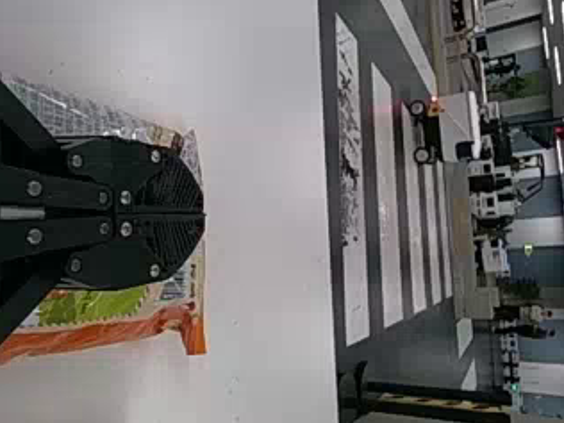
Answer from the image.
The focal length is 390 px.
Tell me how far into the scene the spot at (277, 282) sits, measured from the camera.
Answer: ~44.6 centimetres.
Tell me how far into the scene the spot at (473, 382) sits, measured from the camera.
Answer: ~704.0 centimetres.
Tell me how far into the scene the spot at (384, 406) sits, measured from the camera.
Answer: ~203.3 centimetres.
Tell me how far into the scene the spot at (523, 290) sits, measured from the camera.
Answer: ~1246.4 centimetres.
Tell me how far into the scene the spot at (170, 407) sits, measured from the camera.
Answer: ~30.9 centimetres.
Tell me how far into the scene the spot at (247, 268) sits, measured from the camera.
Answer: ~40.4 centimetres.
